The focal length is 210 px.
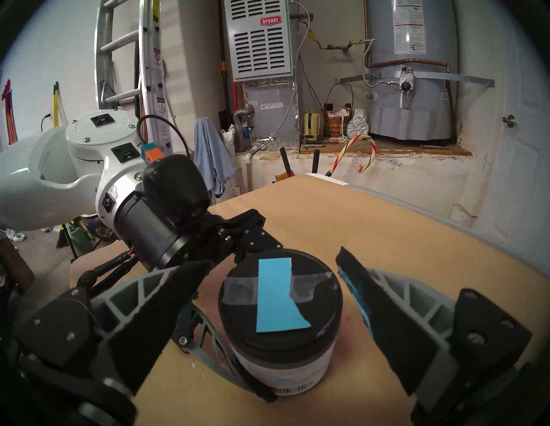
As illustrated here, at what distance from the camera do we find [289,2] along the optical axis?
938 millimetres

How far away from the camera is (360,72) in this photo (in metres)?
1.590

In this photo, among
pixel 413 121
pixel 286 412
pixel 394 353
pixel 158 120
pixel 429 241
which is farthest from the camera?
pixel 413 121

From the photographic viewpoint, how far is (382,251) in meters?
0.248

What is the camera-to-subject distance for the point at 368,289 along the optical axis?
0.084 meters

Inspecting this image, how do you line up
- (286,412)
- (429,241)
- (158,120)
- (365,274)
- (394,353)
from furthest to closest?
(158,120) → (429,241) → (286,412) → (365,274) → (394,353)

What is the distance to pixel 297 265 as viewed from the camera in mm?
120

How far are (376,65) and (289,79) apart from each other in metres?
0.589

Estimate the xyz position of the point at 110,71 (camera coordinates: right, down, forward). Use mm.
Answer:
(-952, -808, 1012)

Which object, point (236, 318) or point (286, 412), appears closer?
point (236, 318)

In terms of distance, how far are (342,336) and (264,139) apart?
4.740ft

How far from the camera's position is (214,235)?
0.556 feet

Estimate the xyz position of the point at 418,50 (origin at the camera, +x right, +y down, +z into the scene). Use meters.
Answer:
(0.860, -0.923, 0.996)

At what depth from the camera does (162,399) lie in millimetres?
127

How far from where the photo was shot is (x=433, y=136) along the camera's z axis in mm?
1206

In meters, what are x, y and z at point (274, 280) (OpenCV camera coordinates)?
(0.002, 0.039, 0.112)

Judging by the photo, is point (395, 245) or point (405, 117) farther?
point (405, 117)

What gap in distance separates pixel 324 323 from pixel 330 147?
4.440ft

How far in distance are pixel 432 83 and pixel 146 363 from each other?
1.612 m

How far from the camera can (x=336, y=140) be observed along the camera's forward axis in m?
1.426

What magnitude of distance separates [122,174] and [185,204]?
9.8cm

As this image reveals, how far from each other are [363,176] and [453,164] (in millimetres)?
590

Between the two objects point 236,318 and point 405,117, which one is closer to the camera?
point 236,318
